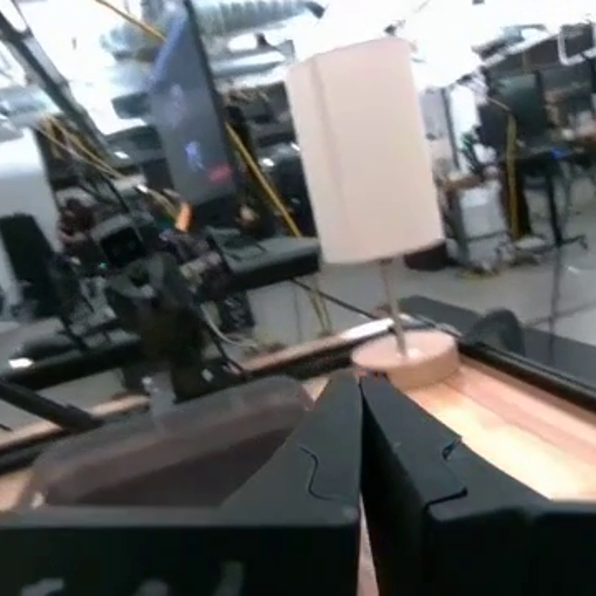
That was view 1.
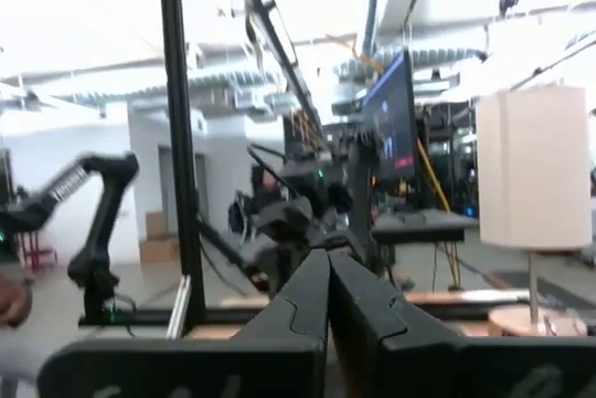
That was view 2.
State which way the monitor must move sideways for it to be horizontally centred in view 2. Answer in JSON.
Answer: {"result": "left"}
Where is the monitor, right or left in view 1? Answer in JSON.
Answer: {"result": "left"}
